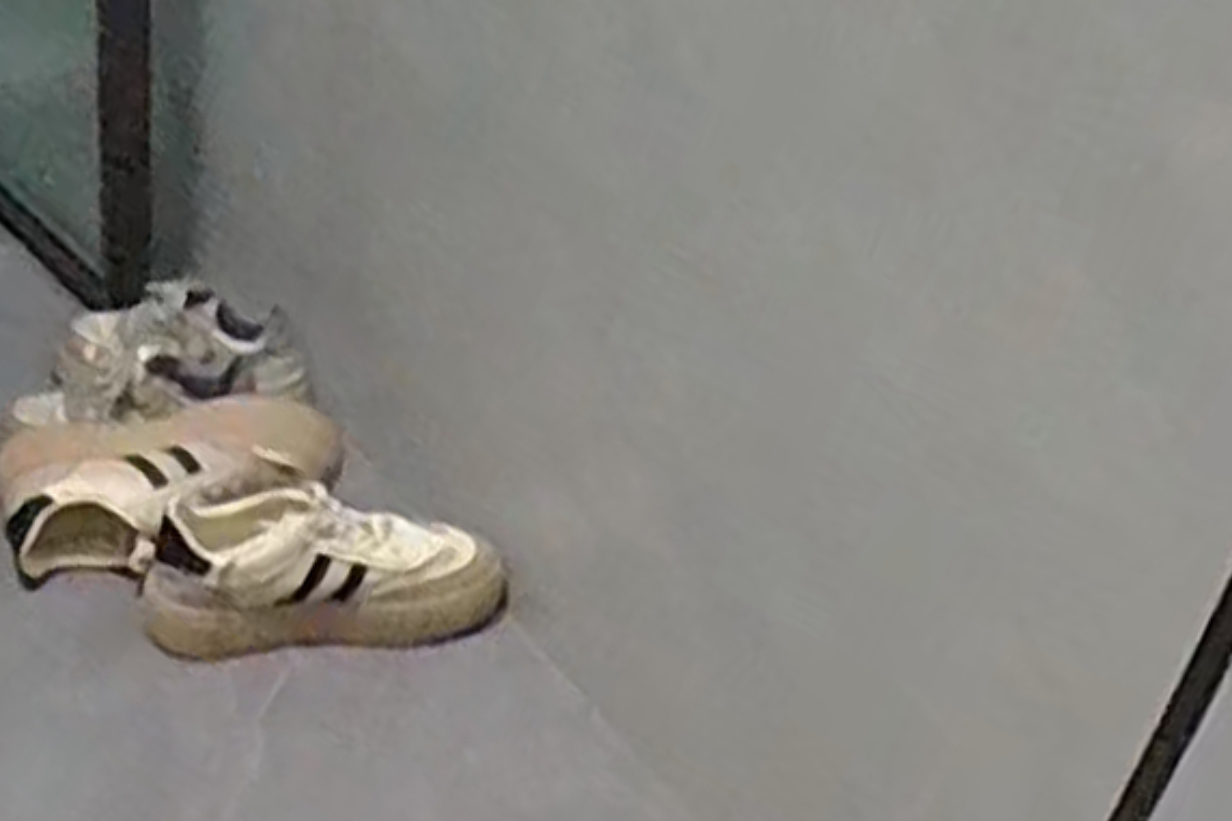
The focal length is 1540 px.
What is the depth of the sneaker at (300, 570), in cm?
107.8
